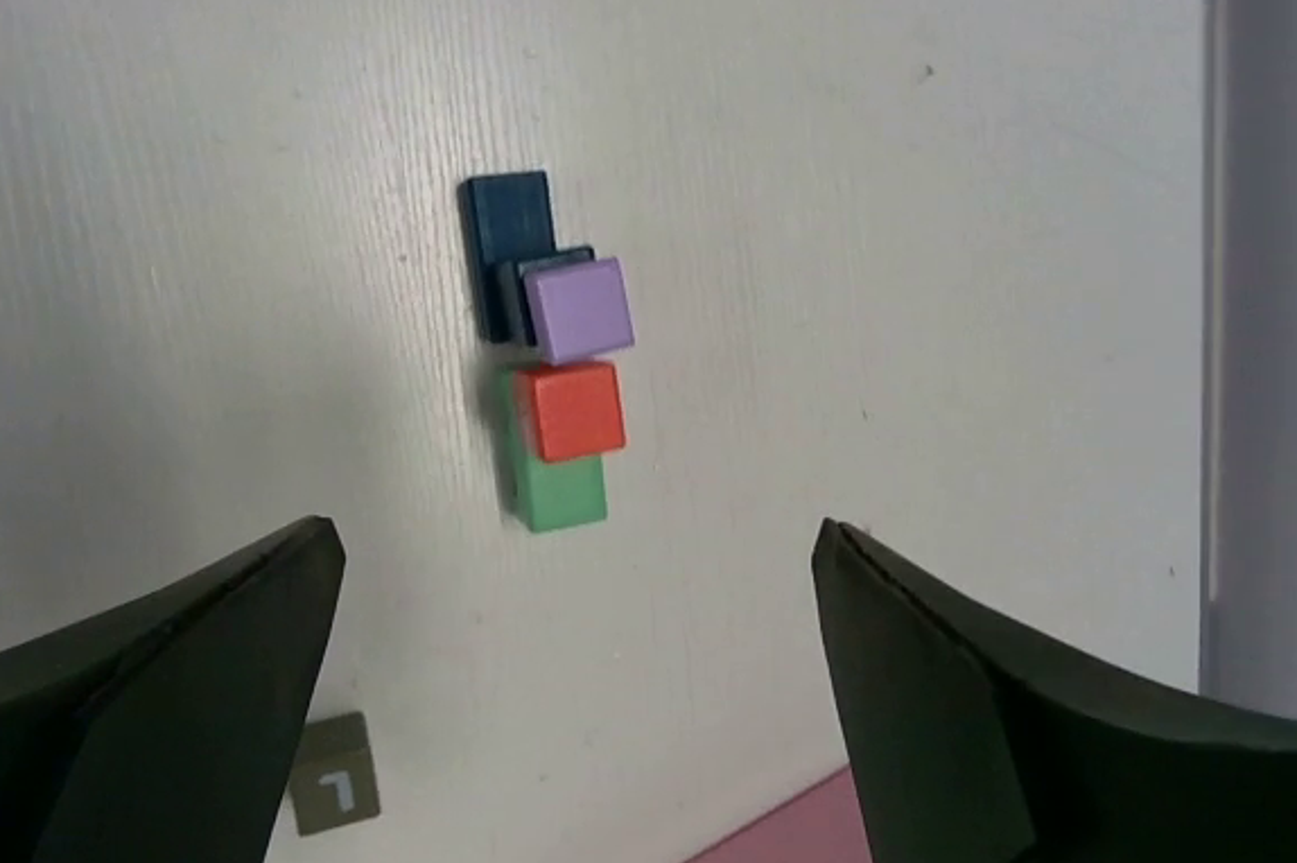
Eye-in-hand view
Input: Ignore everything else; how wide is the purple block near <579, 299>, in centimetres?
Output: 3.1 cm
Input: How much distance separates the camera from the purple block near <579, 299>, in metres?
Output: 0.285 m
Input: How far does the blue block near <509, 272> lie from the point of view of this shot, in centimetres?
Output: 29.8 cm
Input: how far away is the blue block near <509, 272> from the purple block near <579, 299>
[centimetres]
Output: 2.9 cm
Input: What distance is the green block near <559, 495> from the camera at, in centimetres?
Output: 32.4 cm
